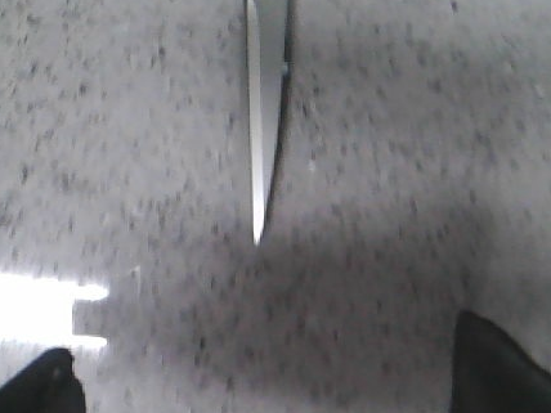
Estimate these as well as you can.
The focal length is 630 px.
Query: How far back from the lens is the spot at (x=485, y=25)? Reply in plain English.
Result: Approximately 21.3cm.
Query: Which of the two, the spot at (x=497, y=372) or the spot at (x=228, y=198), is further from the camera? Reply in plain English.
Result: The spot at (x=228, y=198) is farther.
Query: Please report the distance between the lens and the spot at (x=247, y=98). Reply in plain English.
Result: Close to 20.2cm.
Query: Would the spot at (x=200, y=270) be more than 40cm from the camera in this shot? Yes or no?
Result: no
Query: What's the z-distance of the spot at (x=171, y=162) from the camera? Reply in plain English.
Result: I'd estimate 20.1cm.
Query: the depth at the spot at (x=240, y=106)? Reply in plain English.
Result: The camera is 20.3cm from the spot at (x=240, y=106).
